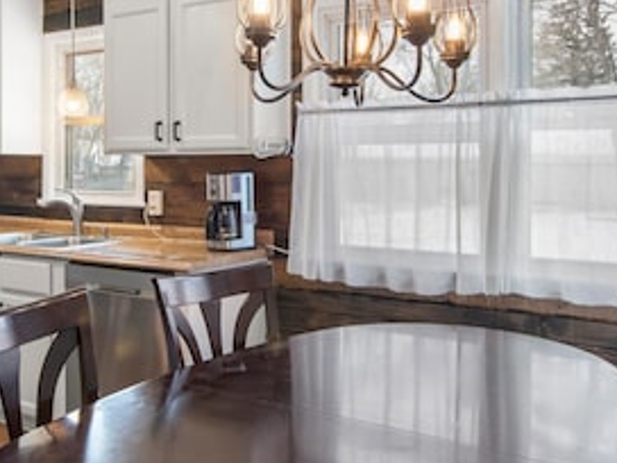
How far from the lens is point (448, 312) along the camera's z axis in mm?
3033

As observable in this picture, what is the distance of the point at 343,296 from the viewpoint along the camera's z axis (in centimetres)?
327

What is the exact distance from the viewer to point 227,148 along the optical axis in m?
3.28

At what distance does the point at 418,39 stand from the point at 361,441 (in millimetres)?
820

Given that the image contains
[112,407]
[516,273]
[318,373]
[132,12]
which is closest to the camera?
[112,407]

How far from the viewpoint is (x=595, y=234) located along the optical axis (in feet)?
8.70

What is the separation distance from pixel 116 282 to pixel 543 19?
1.99 meters

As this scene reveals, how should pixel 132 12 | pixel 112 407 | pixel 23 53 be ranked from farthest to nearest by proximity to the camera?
pixel 23 53, pixel 132 12, pixel 112 407

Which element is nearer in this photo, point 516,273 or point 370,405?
point 370,405

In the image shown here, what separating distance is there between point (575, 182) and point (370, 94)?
89 centimetres

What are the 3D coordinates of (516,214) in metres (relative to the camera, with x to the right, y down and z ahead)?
(0.75, -0.07, 2.79)

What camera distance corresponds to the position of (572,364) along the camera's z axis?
6.41 feet

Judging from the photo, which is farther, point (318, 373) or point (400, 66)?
point (400, 66)

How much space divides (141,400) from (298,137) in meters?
1.90

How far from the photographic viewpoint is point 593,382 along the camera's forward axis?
5.89ft

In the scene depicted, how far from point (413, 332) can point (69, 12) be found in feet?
9.73

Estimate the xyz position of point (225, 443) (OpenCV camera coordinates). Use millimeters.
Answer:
(-146, 367, 1336)

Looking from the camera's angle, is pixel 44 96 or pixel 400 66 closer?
pixel 400 66

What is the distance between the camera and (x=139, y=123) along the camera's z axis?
3512mm

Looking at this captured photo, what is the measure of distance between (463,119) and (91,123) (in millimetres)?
2265

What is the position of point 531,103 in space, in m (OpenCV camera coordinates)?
(0.79, -0.46, 2.73)

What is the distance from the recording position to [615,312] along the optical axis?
2.71m

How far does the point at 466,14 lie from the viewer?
1.88m
